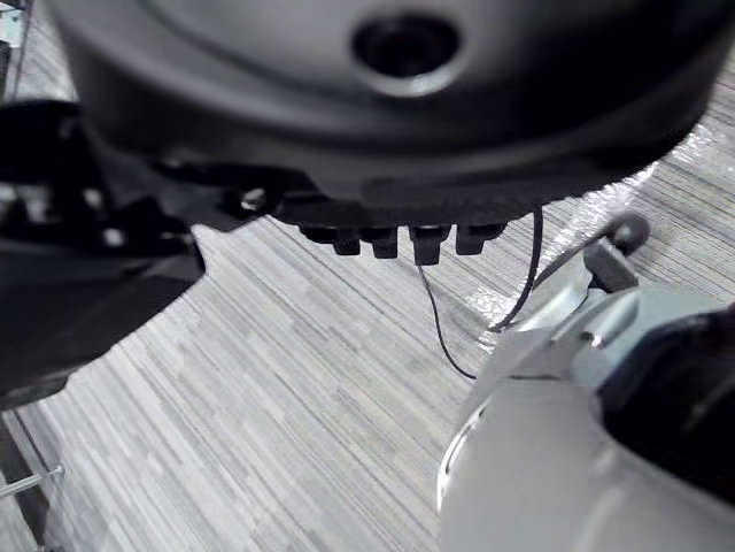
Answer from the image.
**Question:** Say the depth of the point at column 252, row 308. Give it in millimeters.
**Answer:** 1025 millimeters

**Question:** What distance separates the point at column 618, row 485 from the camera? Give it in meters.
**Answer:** 0.127 meters

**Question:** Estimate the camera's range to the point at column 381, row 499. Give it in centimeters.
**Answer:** 92.4 centimeters

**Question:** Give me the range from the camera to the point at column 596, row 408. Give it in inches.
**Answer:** 6.3 inches

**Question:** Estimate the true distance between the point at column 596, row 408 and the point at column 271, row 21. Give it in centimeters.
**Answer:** 18.8 centimeters

